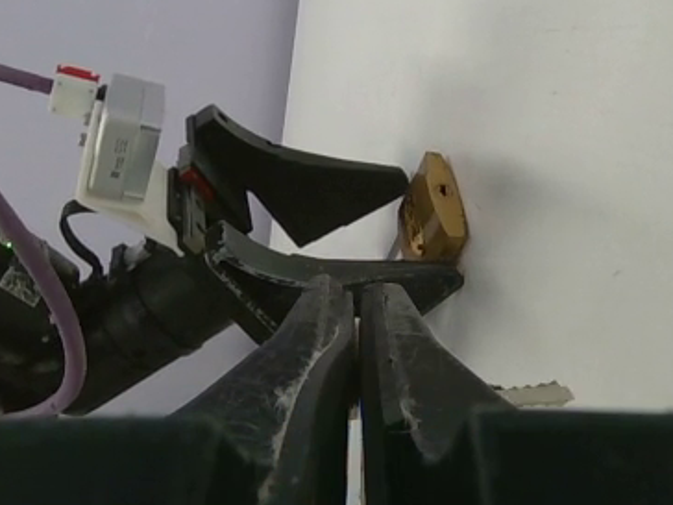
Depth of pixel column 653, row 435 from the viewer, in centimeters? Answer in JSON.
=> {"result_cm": 3.2}
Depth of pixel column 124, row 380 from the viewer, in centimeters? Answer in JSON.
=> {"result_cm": 36.9}
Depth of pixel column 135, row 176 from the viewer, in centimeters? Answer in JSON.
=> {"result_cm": 30.4}
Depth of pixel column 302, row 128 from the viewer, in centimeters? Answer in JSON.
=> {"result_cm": 70.6}
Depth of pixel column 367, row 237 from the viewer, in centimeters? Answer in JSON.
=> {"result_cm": 48.6}
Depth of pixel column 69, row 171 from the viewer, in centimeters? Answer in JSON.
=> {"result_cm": 80.0}
